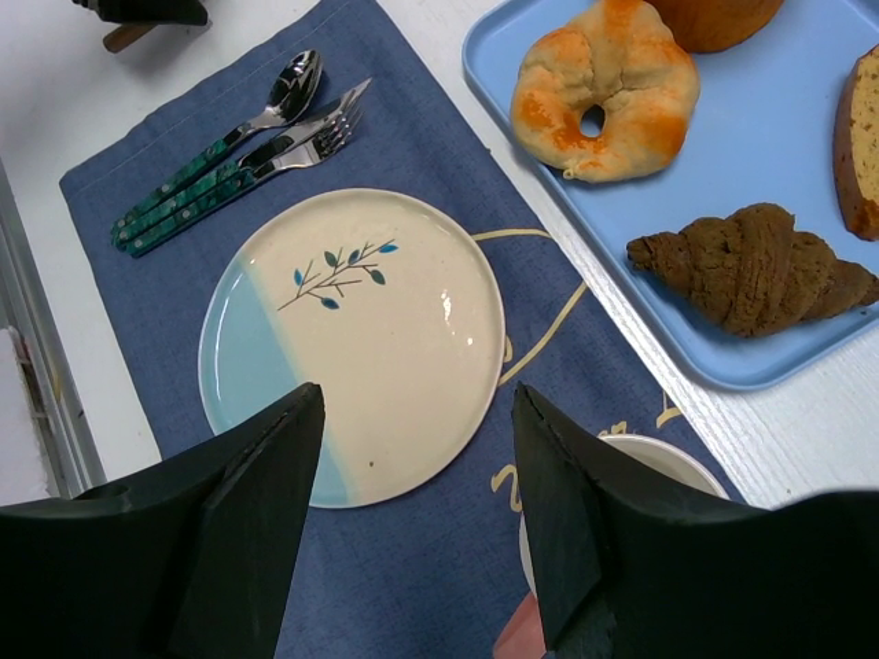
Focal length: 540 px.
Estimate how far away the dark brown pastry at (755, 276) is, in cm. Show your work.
Actual size ≈ 6.6 cm
Edges: (737, 212), (773, 334)
Size in the image = √((773 − 737)² + (334 − 212)²) = 127 px
Distance from the camera = focal length × actual size ÷ size in the image = 540 × 6.6 ÷ 127 = 28.1 cm
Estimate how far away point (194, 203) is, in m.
0.402
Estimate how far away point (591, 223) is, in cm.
33.4
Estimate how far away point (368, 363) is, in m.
0.343
